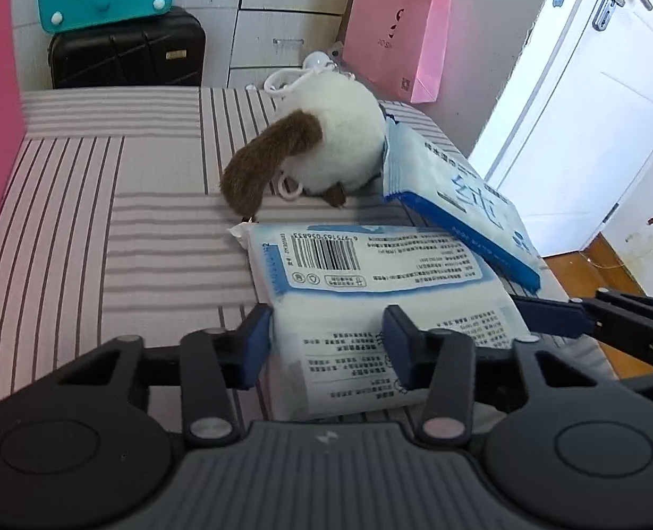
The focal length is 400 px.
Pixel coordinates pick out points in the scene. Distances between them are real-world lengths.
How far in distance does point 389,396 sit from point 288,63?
3.843ft

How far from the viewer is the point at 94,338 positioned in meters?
0.15

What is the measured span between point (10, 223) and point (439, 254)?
23.4 centimetres

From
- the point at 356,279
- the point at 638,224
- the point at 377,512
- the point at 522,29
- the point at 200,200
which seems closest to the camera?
the point at 377,512

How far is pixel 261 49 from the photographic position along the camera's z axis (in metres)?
1.02

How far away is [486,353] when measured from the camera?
9.9cm

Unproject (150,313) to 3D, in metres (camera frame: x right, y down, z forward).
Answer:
(-0.077, 0.023, 0.163)

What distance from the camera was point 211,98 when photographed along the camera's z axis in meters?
0.29

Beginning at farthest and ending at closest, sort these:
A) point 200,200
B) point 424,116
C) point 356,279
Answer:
point 424,116, point 200,200, point 356,279

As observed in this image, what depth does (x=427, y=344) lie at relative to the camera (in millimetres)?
113

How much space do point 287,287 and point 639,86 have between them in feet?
3.81

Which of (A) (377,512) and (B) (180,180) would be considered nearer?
(A) (377,512)

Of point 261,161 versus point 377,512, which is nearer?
point 377,512

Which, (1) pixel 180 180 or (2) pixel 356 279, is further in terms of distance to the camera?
(1) pixel 180 180

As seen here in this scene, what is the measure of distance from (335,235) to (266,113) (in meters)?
0.15

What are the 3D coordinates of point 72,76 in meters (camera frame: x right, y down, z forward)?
(-0.521, -0.368, 0.617)

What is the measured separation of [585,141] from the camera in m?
0.86

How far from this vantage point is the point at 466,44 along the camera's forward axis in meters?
0.70

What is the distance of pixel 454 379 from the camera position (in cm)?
8.3

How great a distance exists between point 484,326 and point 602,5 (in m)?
0.79

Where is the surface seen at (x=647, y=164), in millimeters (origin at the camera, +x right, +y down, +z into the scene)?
(1210, -335, 1089)

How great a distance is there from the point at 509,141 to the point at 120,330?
0.84 m

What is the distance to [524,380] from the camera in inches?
2.99
